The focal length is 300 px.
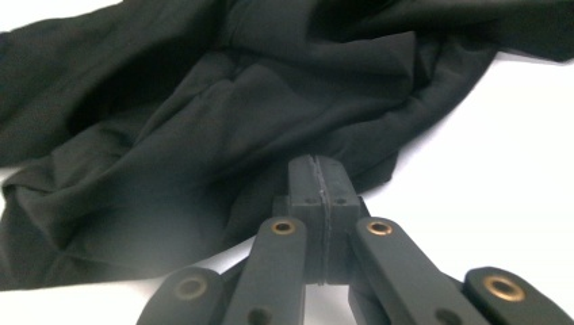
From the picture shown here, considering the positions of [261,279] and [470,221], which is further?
[470,221]

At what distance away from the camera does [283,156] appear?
0.372 ft

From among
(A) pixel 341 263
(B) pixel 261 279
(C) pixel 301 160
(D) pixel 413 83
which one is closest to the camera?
(B) pixel 261 279

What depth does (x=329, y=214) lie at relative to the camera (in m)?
0.07

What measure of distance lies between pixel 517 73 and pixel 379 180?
4.33 inches

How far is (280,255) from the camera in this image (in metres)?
0.06

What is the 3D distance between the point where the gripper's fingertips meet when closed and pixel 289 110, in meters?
0.03

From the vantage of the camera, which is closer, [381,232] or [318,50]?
[381,232]

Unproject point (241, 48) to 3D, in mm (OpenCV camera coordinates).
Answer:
(-21, -52, 135)

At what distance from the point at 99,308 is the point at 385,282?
0.09 m

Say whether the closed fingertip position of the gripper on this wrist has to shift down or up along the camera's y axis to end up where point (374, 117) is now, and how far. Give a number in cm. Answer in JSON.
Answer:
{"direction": "up", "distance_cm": 2.5}

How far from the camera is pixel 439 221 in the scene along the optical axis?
119 millimetres

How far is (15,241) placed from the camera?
9.6 cm

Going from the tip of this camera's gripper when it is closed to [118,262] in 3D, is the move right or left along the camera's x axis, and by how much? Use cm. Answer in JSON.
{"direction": "left", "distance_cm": 6.1}

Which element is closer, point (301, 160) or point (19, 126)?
point (301, 160)

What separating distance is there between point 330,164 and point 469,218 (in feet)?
0.22

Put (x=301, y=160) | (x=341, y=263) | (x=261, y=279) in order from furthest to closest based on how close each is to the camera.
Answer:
(x=301, y=160), (x=341, y=263), (x=261, y=279)

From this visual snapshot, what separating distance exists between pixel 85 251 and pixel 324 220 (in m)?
0.07

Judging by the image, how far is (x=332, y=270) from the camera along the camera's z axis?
0.08 metres

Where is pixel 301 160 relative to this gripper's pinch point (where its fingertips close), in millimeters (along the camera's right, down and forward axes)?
(-4, -7, -10)

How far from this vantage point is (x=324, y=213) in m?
0.07

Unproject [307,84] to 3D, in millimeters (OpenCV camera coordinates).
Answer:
(9, -33, 126)

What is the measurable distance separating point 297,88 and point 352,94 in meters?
0.02

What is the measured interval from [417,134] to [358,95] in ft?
0.10

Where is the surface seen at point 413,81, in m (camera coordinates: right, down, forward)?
(0.058, -0.036, 0.133)

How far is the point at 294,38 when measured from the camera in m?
0.12

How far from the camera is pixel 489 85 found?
0.466ft
